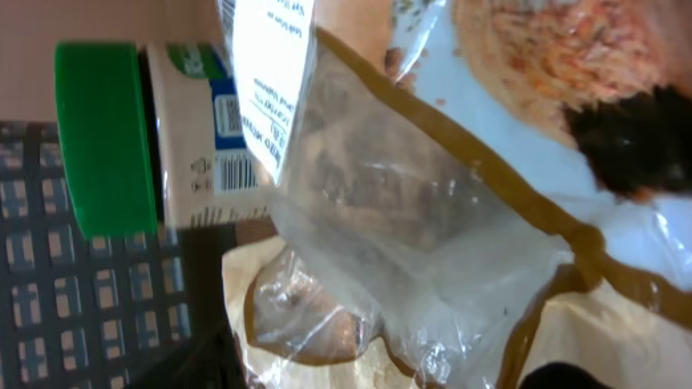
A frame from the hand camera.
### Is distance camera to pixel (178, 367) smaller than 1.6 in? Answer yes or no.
no

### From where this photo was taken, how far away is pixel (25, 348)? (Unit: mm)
about 283 mm

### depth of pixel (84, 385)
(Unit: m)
about 0.294 m

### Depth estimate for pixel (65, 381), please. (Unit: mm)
about 289 mm

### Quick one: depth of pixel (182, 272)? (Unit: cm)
about 34.1 cm

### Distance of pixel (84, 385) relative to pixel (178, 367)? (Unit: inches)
about 11.2 in

